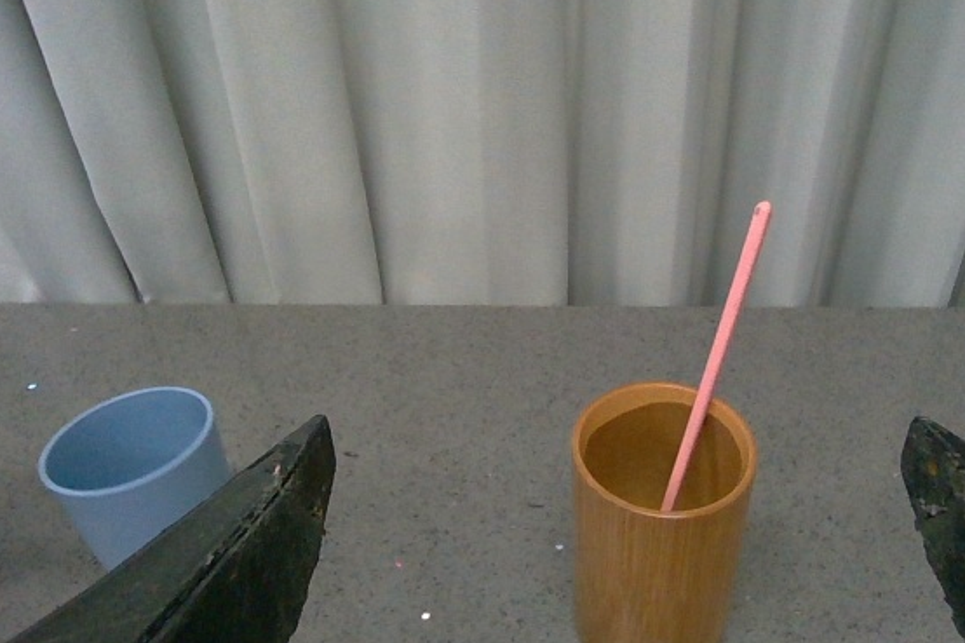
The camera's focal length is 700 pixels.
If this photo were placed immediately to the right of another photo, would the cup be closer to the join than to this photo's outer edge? no
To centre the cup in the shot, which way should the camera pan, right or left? right
